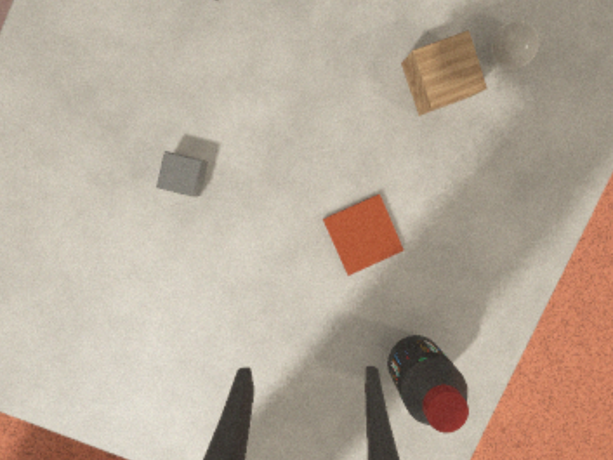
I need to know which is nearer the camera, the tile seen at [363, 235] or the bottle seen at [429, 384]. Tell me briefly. The nearer one is the bottle.
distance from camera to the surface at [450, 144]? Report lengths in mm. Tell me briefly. That's 440 millimeters.
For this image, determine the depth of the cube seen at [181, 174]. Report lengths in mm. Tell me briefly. The depth is 410 millimeters.
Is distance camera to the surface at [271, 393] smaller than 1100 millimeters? Yes.
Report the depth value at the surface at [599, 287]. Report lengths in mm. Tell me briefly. Close to 1345 millimeters.
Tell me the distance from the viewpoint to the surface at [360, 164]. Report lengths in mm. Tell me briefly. Its depth is about 440 millimeters.
